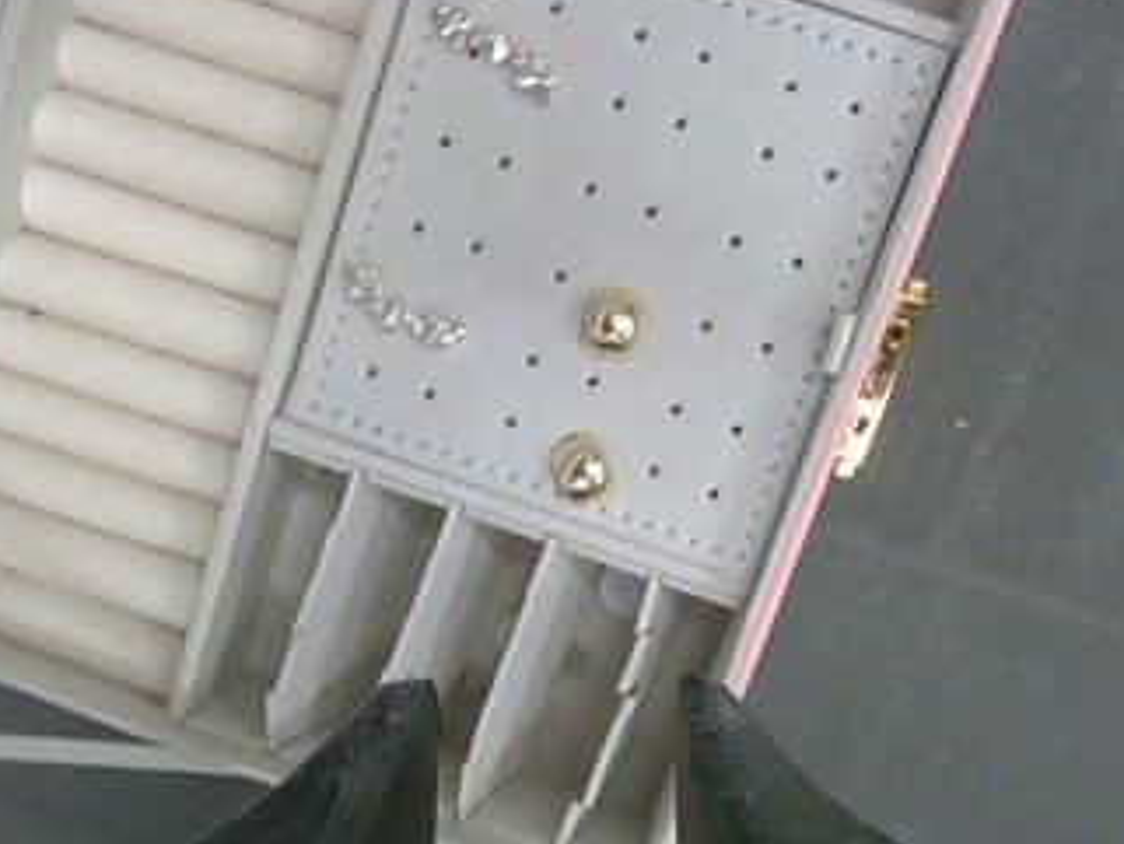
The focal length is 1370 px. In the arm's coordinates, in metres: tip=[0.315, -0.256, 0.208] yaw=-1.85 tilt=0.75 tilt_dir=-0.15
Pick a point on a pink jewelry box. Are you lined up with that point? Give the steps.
Pink jewelry box: at (285, 257)
Going straight down, the gripper lands at: (627, 568)
Offset right in the image ≈ -0.067 m
Offset up in the image ≈ 0.059 m
Image right, in the arm's axes = (cos(yaw), sin(yaw)) = (cos(-1.85), sin(-1.85)) = (-0.276, -0.961)
Image up, in the arm's axes = (-sin(yaw), cos(yaw)) = (0.961, -0.276)
Move = offset right × image right + offset up × image up = -0.067 × (-0.276, -0.961) + 0.059 × (0.961, -0.276) = (0.075, 0.048) m
Goal = tip + move = (0.315, -0.256) + (0.075, 0.048) = (0.390, -0.208) m
Distance to move = √(0.075² + 0.048²) = 0.089 m
Lined up (within 0.02 m)? 0.089 ≥ 0.02, so no
